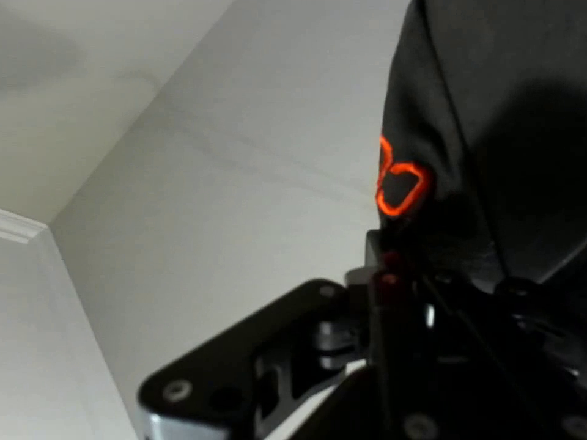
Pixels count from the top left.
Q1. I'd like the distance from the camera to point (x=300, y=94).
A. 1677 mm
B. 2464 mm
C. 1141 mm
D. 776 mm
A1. C.

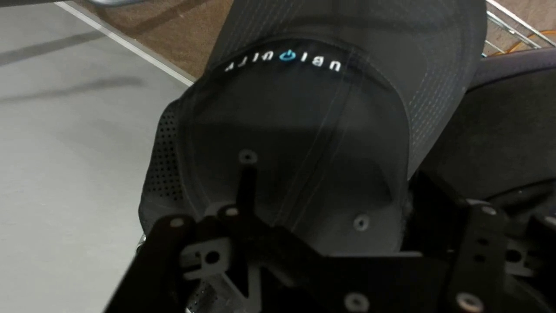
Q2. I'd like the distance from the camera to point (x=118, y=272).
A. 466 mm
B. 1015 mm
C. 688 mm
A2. A.

